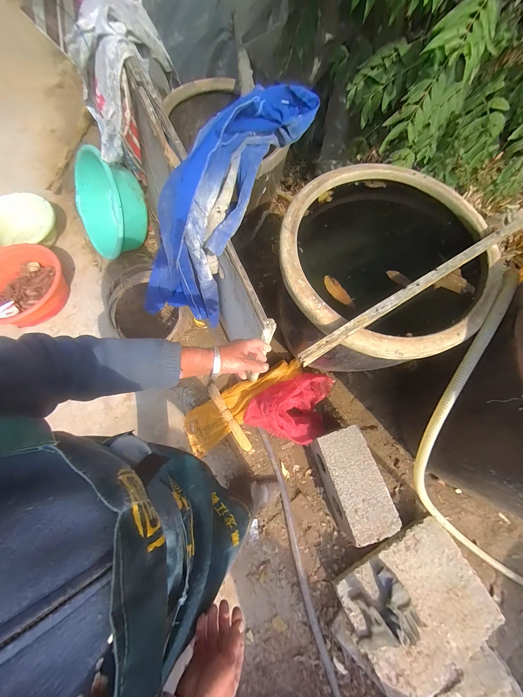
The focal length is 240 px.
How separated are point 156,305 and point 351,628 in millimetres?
1541

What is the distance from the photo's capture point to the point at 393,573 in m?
0.905

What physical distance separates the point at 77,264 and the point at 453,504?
2479mm

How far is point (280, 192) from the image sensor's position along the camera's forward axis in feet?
5.712

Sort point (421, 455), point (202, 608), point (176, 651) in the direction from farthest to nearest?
point (421, 455)
point (202, 608)
point (176, 651)

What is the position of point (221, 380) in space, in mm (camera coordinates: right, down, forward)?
(-220, 176, 1310)

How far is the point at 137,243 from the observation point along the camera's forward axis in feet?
4.842

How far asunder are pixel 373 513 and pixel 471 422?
506mm

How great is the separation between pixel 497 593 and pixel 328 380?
109.4 centimetres

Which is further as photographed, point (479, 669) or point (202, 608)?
point (479, 669)

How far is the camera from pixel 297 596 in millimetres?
996

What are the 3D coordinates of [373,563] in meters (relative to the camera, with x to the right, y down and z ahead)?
(0.442, 0.853, 0.945)

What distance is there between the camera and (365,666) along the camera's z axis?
0.880m

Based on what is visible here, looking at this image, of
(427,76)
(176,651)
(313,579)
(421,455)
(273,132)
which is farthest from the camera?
(313,579)

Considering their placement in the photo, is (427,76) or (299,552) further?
(299,552)

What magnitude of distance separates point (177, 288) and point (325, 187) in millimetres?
686

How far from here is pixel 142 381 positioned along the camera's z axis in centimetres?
36.7

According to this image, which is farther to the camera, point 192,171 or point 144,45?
point 144,45

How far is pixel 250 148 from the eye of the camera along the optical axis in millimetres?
610

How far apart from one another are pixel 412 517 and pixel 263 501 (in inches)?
26.90

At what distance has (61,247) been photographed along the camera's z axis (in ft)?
5.250

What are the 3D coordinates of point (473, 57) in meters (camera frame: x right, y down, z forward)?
(0.552, -0.757, 0.621)

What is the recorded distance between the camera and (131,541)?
0.636 feet
